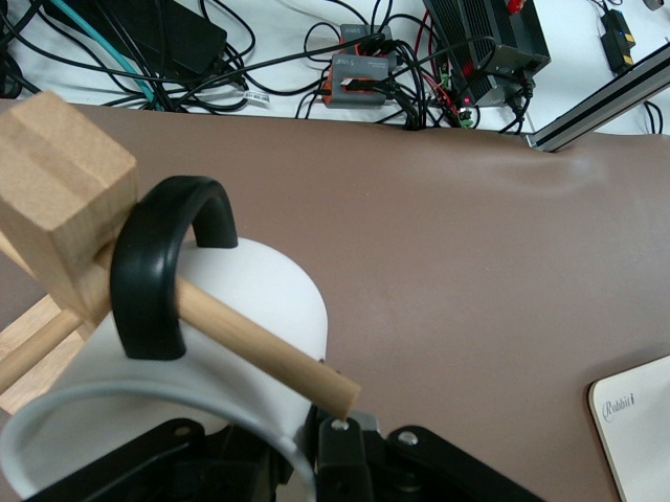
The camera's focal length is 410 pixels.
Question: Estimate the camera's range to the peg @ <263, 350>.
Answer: 10.0 centimetres

